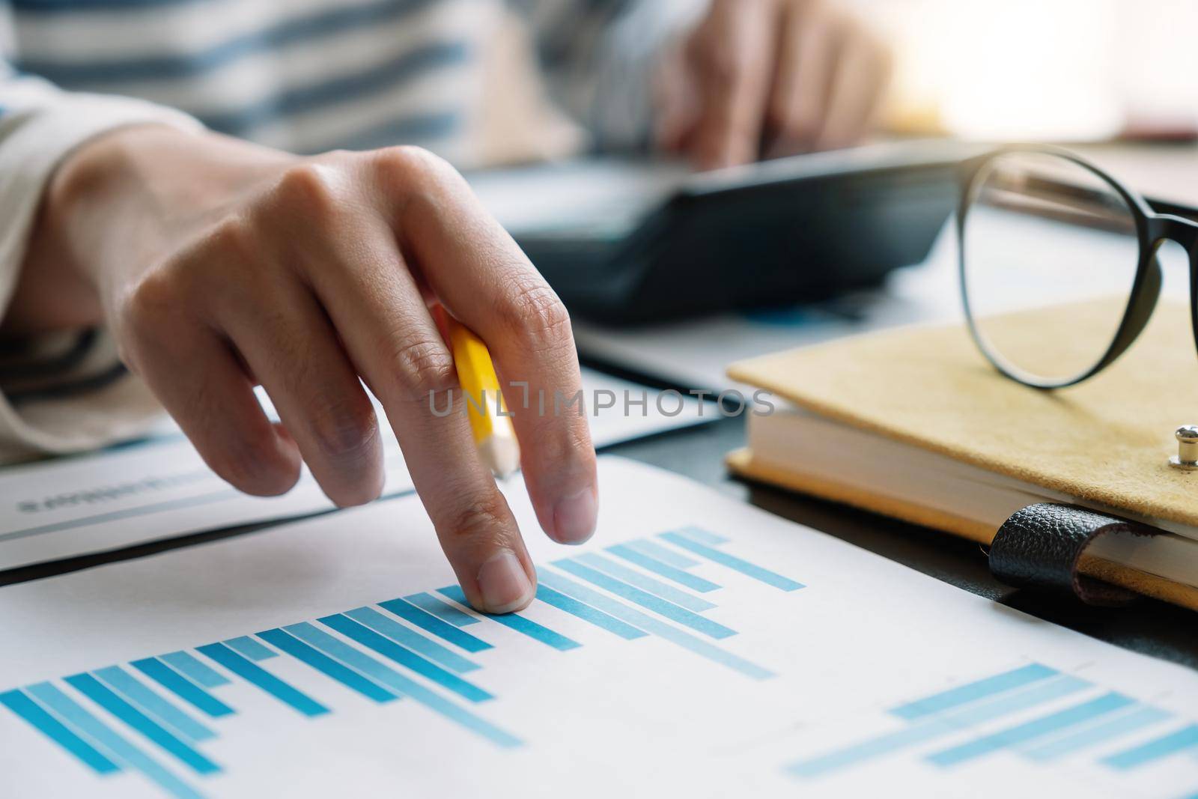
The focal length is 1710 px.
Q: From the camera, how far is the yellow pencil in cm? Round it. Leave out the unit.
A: 32
